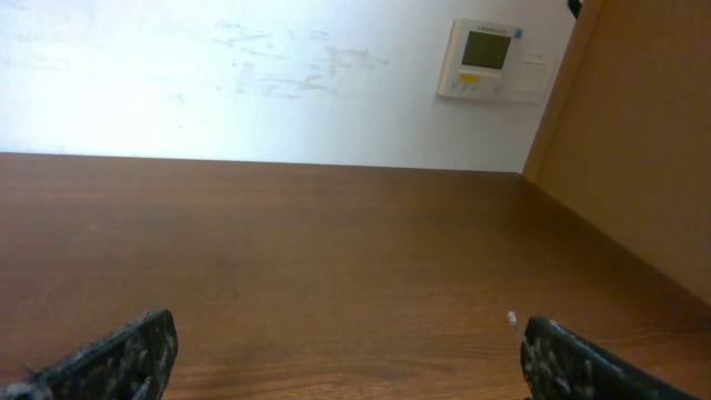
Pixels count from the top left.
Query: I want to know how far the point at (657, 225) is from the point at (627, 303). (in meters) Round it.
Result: 0.18 meters
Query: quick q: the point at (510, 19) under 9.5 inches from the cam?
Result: no
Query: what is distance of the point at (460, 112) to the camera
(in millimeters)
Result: 663 millimeters
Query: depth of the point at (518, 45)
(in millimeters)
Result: 625 millimeters
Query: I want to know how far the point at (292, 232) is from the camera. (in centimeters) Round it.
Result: 45 centimeters
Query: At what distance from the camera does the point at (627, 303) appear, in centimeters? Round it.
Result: 42 centimeters
